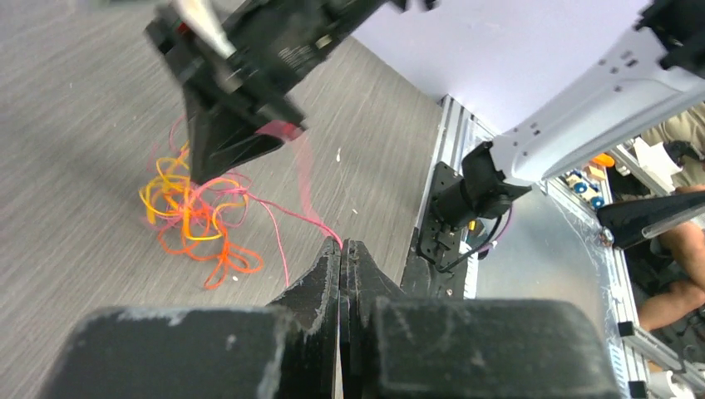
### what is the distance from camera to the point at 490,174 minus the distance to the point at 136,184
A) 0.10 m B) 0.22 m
A

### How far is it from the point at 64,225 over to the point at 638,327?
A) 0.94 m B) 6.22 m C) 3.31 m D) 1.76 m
A

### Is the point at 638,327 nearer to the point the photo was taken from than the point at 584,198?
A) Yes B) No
A

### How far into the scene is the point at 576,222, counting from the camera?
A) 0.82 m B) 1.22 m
A

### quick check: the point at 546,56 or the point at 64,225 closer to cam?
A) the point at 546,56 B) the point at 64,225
B

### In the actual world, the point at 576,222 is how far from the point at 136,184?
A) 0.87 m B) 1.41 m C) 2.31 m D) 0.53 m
A

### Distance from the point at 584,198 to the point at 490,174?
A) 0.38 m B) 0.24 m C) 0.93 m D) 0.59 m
D

